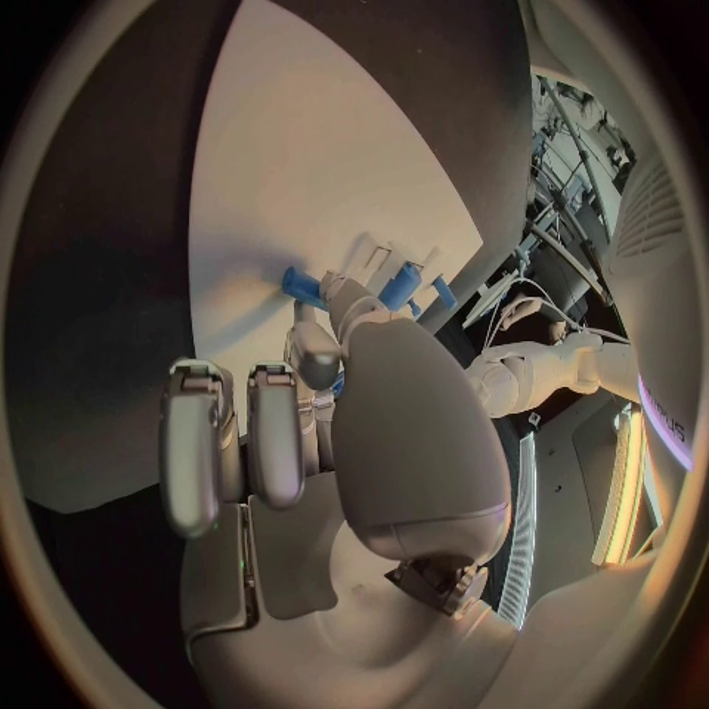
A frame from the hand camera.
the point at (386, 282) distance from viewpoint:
17.0 centimetres.
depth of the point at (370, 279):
16.3 centimetres.
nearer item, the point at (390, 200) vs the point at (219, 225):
The point at (219, 225).
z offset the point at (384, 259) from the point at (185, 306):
5.8 centimetres.
